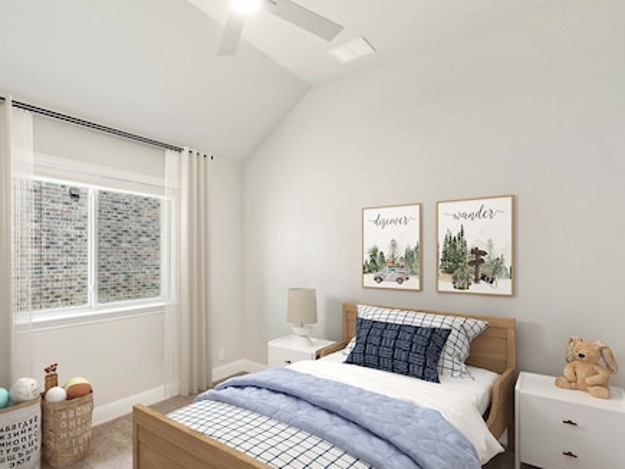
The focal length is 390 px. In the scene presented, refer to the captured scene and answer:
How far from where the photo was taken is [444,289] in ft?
10.6

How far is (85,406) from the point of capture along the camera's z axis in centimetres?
236

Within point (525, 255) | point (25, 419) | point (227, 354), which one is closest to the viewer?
point (25, 419)

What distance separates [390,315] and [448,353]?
0.50m

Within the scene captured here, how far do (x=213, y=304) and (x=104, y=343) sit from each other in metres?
1.22

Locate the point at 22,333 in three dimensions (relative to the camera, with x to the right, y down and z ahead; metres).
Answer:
(-1.94, 0.66, 2.35)

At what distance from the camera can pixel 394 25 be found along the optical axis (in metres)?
3.04

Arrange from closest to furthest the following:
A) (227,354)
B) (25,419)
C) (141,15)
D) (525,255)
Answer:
(25,419) < (141,15) < (525,255) < (227,354)

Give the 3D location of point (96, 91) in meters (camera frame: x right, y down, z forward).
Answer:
(-1.59, -1.05, 2.74)

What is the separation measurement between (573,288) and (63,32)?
11.9 feet

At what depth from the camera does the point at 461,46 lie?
3.25 metres

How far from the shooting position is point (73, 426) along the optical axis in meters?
2.28

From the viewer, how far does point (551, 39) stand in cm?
296

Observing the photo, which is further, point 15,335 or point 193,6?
point 193,6

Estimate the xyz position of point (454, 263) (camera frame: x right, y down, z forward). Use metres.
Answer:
(1.05, 0.23, 3.20)

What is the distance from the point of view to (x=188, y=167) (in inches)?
144

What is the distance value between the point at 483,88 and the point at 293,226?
194cm

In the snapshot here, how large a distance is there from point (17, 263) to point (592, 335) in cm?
376

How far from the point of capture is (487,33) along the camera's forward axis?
317 cm

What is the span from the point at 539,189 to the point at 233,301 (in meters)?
2.90

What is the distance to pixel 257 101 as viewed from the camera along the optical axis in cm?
375

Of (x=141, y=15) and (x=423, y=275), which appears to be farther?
(x=423, y=275)

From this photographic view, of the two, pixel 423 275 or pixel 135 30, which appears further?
pixel 423 275
